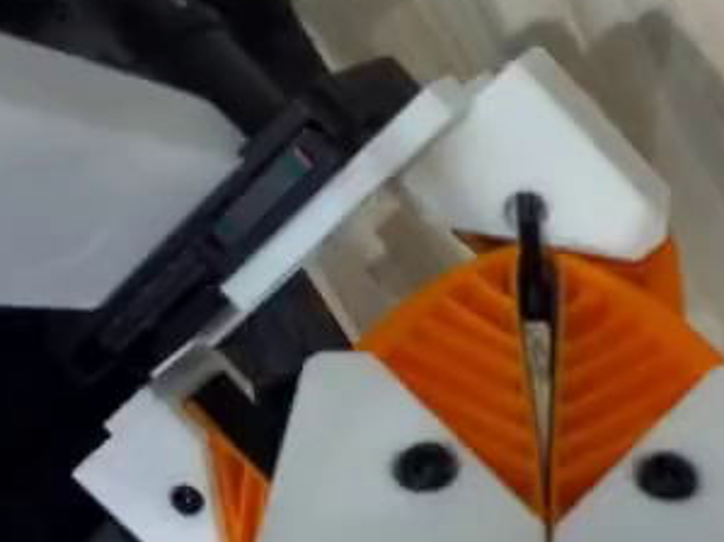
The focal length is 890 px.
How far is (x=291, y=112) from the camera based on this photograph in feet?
0.65

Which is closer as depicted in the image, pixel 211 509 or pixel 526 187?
pixel 526 187

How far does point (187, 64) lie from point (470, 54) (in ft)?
0.57

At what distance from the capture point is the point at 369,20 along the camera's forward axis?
15.18 inches

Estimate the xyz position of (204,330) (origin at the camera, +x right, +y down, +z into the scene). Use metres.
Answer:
(-0.039, 0.015, 0.241)

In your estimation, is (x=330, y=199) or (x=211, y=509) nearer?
(x=330, y=199)

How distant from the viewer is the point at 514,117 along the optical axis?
0.617 feet

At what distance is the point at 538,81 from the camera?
18.5cm

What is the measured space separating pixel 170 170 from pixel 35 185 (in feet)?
0.09

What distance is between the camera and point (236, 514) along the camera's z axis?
0.26 meters

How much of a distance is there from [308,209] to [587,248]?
0.208ft

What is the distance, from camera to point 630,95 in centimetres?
34.6

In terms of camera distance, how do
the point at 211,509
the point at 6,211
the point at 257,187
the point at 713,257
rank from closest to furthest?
the point at 6,211, the point at 257,187, the point at 211,509, the point at 713,257

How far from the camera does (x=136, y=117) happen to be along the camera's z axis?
18.8 centimetres

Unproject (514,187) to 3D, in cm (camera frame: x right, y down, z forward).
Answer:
(3.4, -1.9, 19.4)

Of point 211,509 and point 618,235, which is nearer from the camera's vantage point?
point 618,235

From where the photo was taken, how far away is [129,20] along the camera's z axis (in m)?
0.22

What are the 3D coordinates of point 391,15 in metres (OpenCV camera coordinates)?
(0.013, -0.110, 0.380)

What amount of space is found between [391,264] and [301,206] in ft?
0.75

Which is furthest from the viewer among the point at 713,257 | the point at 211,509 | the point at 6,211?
the point at 713,257

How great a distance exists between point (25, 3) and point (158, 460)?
0.12m

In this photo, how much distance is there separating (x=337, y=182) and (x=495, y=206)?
35 millimetres

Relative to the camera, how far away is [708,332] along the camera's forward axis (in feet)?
1.21
